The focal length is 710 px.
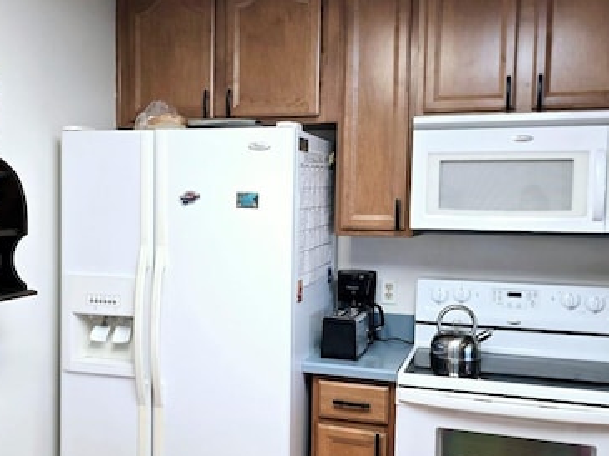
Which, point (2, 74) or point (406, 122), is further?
point (406, 122)

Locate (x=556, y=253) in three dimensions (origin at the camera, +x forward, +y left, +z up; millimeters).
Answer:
(2896, -982, -102)

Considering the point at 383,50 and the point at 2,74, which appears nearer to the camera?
the point at 2,74

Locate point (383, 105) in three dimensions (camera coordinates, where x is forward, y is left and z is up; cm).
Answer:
(275, -29, 46)

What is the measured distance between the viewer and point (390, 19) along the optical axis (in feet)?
8.96

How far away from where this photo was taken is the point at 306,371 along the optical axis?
2.56 metres

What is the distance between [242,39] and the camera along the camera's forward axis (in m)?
2.88

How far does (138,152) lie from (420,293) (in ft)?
4.04

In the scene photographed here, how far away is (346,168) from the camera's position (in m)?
2.78

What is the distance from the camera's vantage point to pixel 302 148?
8.25 ft

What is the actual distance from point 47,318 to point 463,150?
1.64 m

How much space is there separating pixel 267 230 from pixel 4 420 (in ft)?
3.68

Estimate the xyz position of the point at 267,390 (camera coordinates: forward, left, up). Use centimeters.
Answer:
(243, 13, -56)

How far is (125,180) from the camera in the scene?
2508 millimetres

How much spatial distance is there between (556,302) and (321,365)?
93cm

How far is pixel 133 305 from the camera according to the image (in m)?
2.51

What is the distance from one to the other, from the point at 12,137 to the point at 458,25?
1642 mm

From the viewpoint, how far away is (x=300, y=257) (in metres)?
2.52

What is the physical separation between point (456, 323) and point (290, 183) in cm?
96

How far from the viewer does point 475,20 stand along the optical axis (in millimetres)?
2661
